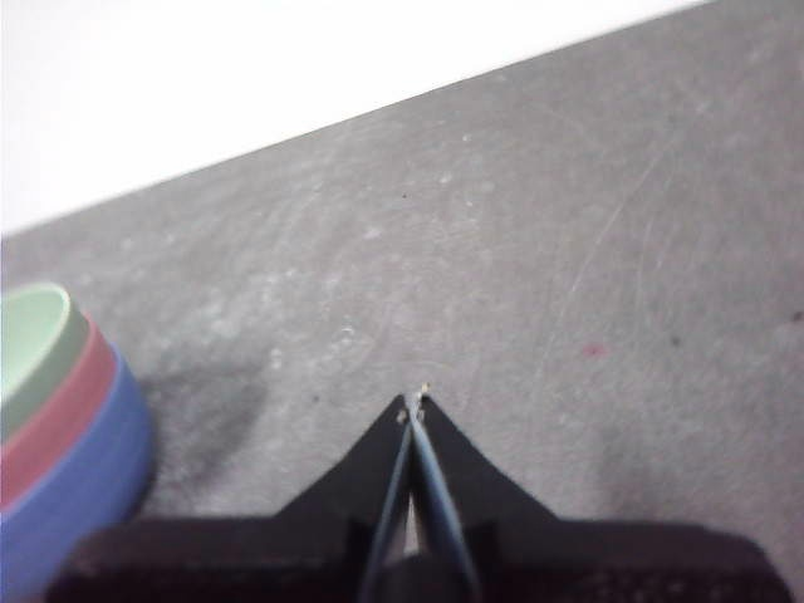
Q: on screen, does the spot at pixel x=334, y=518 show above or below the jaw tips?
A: below
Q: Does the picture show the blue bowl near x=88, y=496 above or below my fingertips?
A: below
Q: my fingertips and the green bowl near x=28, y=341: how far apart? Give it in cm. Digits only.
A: 27.1
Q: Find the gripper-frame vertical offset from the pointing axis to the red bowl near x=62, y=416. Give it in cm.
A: down 6.2
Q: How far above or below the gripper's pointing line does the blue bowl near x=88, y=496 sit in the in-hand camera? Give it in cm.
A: down 10.2
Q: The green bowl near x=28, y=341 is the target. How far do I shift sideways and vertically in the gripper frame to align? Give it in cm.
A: left 20.7, down 6.0
